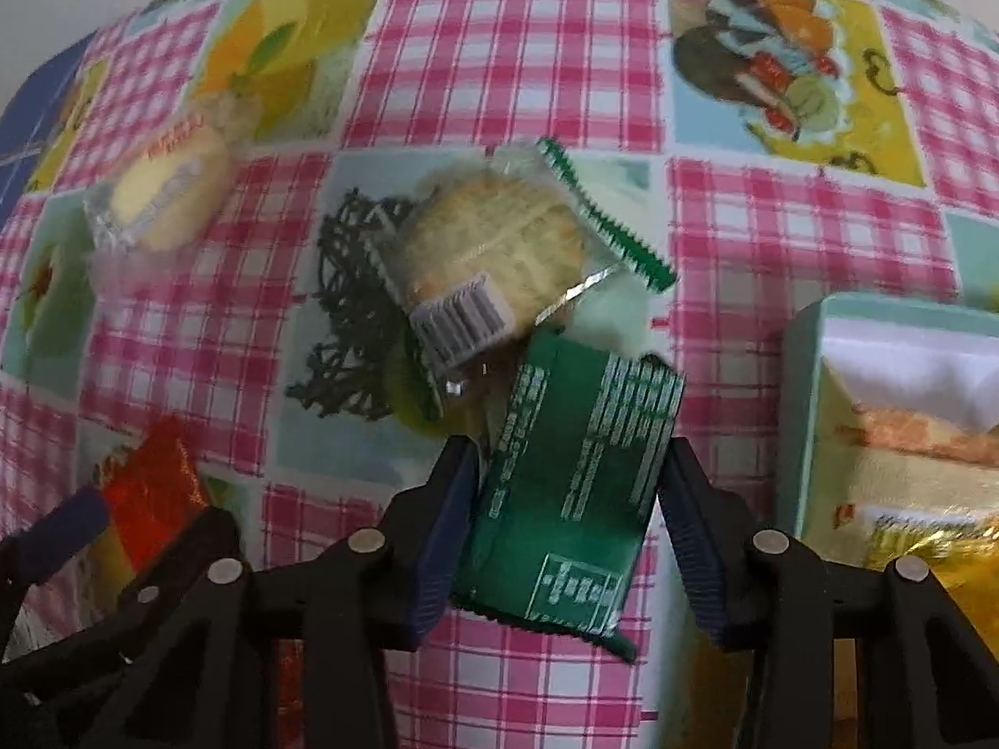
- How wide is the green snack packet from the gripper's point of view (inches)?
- about 1.4 inches
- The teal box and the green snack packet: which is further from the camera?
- the teal box
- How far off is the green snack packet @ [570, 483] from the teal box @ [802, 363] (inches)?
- about 2.7 inches
